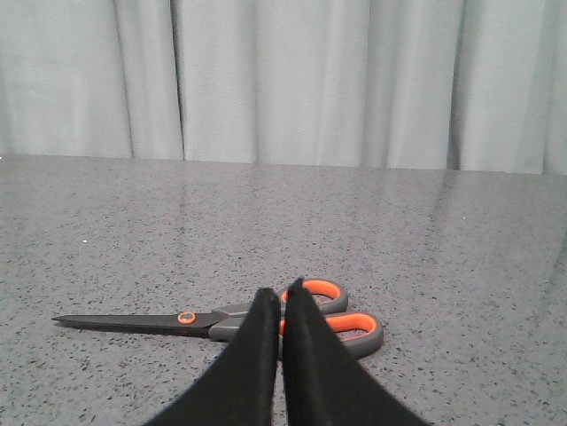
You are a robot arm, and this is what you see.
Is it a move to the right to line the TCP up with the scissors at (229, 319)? No.
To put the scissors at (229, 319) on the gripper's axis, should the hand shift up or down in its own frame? Down.
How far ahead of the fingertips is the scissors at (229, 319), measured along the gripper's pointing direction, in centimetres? 12.7 centimetres.
